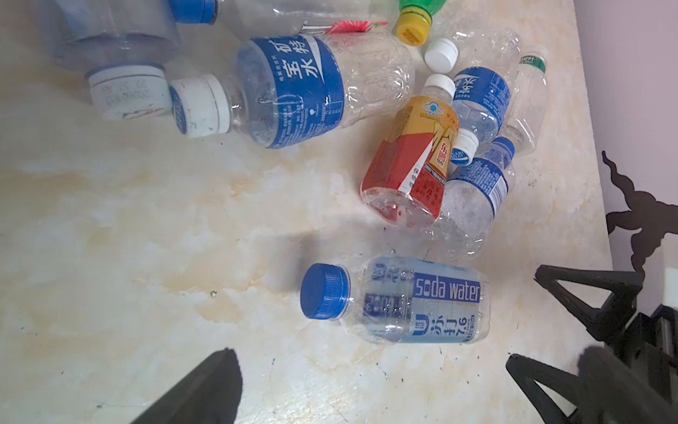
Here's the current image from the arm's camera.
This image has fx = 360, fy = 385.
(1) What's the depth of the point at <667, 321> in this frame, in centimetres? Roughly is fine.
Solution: I'd estimate 23 cm.
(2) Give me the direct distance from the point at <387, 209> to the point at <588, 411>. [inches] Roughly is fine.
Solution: Just about 8 in.
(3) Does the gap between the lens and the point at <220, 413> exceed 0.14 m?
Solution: No
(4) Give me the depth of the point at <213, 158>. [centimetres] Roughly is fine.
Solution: Approximately 25 cm.
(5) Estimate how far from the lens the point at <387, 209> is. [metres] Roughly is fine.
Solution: I'd estimate 0.29 m.
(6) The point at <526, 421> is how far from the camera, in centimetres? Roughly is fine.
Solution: It's about 41 cm away.
